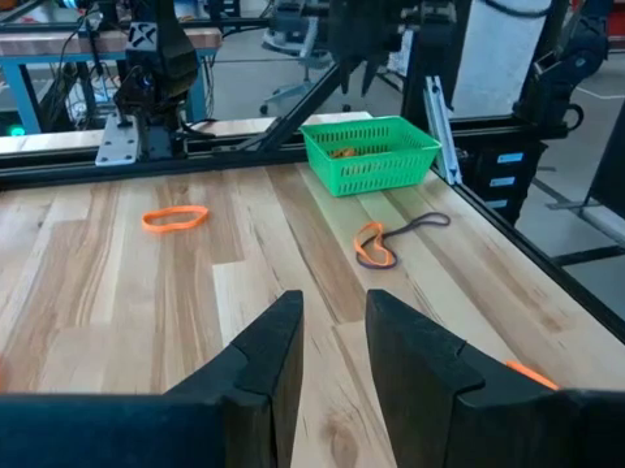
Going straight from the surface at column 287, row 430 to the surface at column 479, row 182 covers sixty-nine centimetres.
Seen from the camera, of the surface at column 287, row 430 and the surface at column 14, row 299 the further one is the surface at column 14, row 299.
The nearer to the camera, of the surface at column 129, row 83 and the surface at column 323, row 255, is the surface at column 323, row 255.
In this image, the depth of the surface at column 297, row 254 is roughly forty-three centimetres.
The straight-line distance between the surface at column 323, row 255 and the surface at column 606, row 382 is twenty-five centimetres.
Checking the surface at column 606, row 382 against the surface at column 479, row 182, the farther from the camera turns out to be the surface at column 479, row 182.
